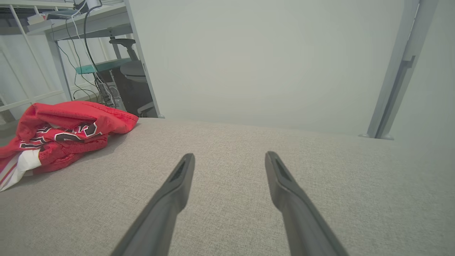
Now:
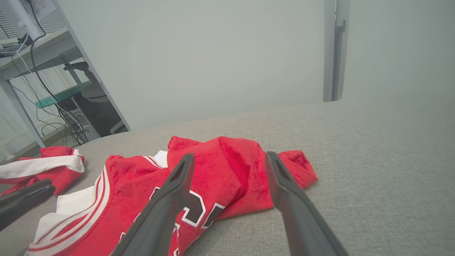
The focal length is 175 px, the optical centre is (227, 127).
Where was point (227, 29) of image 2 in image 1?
[285, 38]
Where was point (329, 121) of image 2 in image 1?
[392, 166]
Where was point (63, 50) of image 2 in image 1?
[114, 24]
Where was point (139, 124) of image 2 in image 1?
[169, 111]
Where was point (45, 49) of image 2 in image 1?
[98, 19]
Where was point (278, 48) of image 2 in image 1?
[333, 68]
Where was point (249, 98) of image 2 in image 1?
[287, 112]
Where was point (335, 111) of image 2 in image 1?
[398, 155]
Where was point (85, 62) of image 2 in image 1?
[132, 40]
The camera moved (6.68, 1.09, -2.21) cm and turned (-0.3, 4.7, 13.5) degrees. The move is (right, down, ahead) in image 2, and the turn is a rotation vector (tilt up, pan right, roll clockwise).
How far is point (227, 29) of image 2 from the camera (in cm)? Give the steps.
Same point in image 1: (285, 38)
Lens distortion: small
Without the rotation = (285, 38) rotated by (0.3, -4.7, -13.5) degrees = (248, 29)
Disparity in x = 248 − 227 = 21 px
Pixels from centre = 248 − 227 = 21 px
Depth = (focal length × move right − pixels from centre × move ahead) ÷ disparity = (175 × 6.68 − 21 × (-2.21)) ÷ 21 = (1169 − (-46.41)) ÷ 21 = 1215.41 ÷ 21 = 57.9 cm
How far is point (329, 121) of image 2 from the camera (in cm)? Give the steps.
Same point in image 1: (392, 166)
Lens distortion: too large to triangulate
Depth by eye ≈ 31.9 cm
